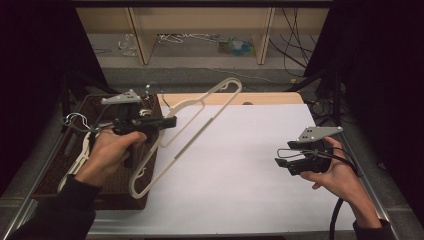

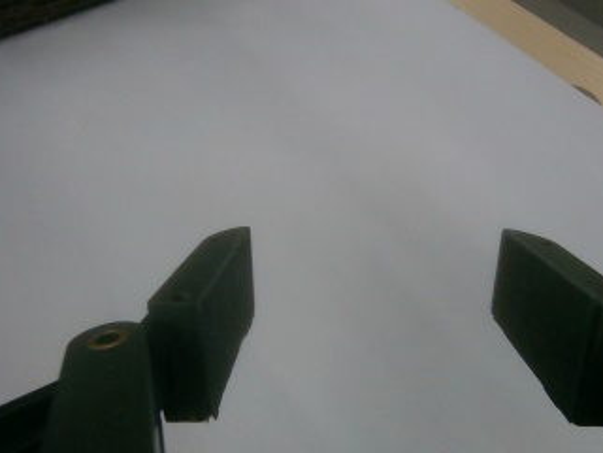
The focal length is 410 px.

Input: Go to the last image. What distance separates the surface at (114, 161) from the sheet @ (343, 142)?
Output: 170 mm
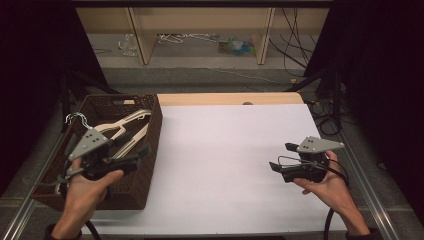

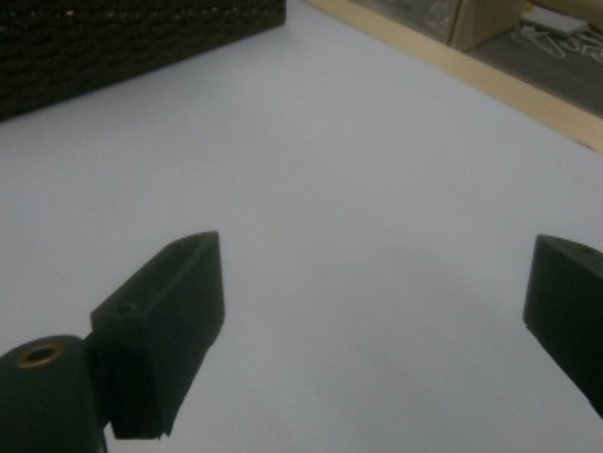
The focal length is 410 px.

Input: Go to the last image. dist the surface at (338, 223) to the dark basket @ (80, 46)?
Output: 283 mm
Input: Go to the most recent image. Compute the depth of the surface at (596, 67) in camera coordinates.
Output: 1733 mm
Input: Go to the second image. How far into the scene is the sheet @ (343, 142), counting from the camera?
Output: 319 mm
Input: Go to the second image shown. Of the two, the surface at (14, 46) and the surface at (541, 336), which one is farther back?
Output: The surface at (14, 46)
